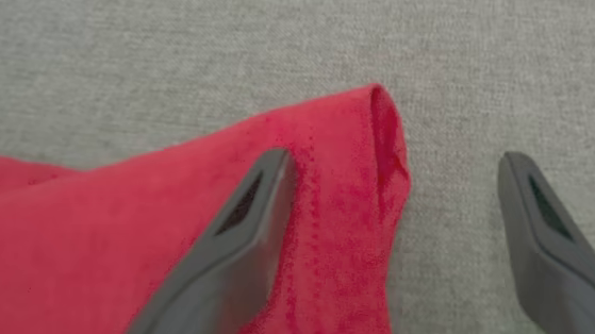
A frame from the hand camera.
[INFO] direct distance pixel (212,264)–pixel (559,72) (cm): 10.5
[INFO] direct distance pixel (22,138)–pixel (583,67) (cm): 14.7
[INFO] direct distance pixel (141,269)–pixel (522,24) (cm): 11.8
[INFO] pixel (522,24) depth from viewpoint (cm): 14.4
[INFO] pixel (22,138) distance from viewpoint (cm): 14.4
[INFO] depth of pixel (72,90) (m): 0.151
